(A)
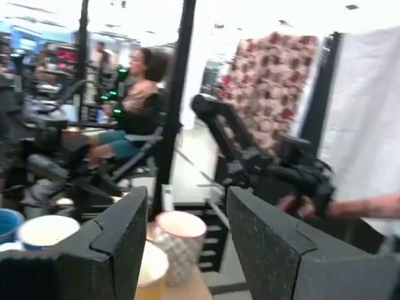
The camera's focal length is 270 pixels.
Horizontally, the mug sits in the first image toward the left.
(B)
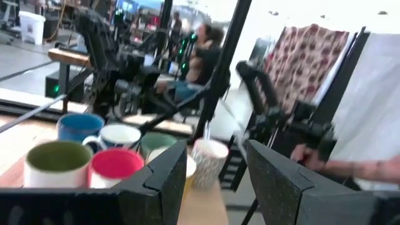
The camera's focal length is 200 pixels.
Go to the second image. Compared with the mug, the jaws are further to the right in the image.
